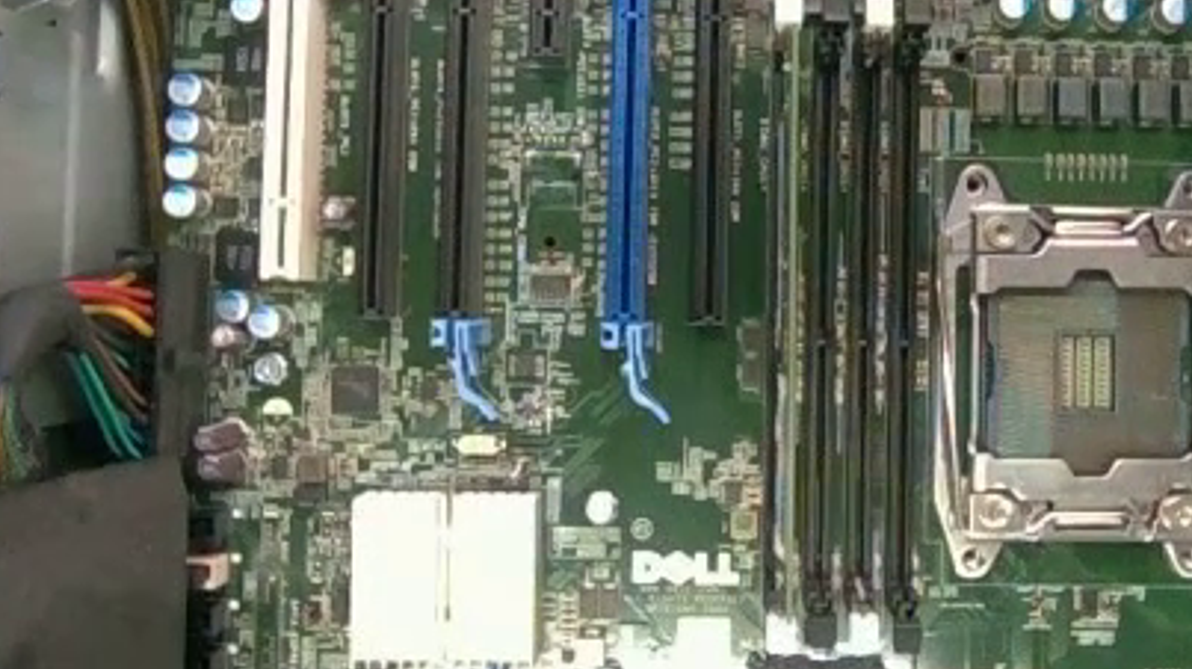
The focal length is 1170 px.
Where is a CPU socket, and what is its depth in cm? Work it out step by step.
Location: (1092, 407)
Edges: (1094, 208), (1094, 540)
Apparent size = 540 - 208 = 332 px
True size ~ 8.3 cm
Depth = focal length * true size / apparent size = 1170 * 8.3 / 332 = 29.2 cm
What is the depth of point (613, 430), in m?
0.293
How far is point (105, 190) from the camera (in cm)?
27.7
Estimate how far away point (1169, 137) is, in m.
0.302
